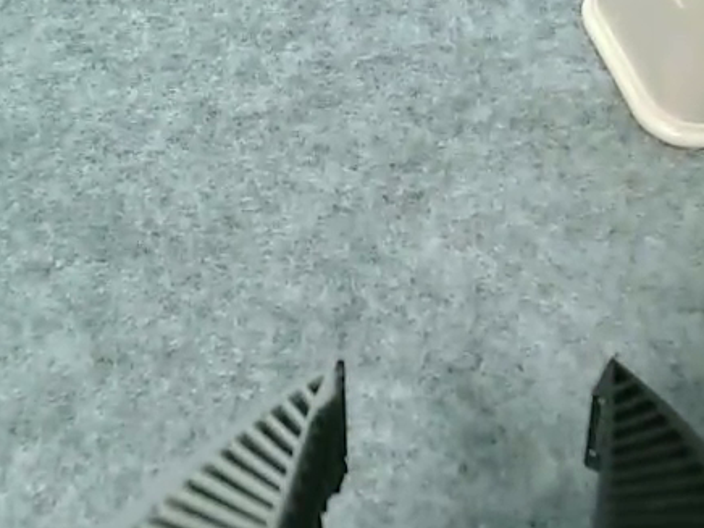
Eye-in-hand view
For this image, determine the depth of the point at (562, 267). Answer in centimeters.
Approximately 17.3 centimeters.
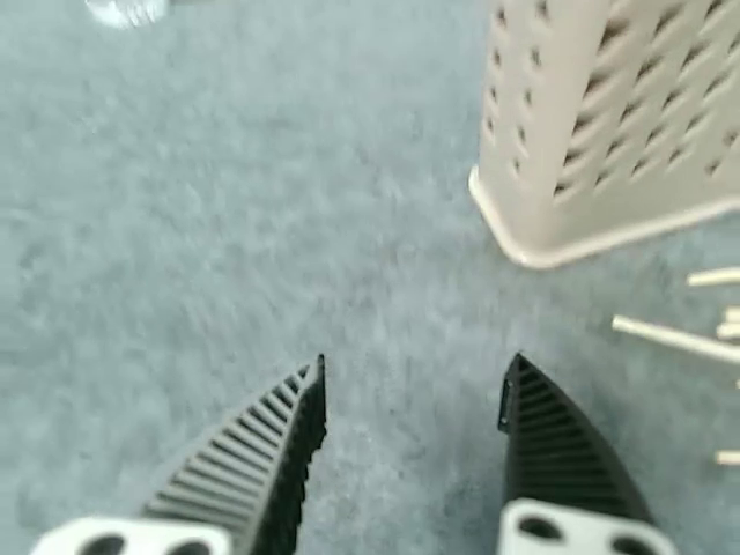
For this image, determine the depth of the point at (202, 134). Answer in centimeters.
Approximately 26.7 centimeters.
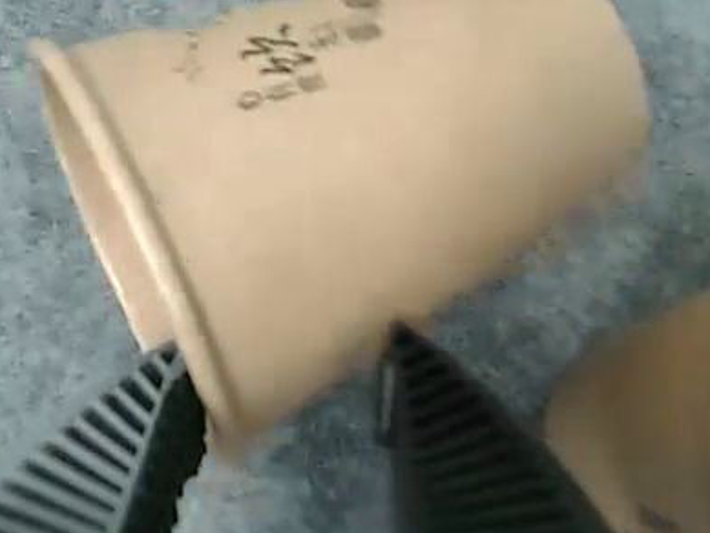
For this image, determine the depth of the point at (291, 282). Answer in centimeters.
Approximately 11.3 centimeters.
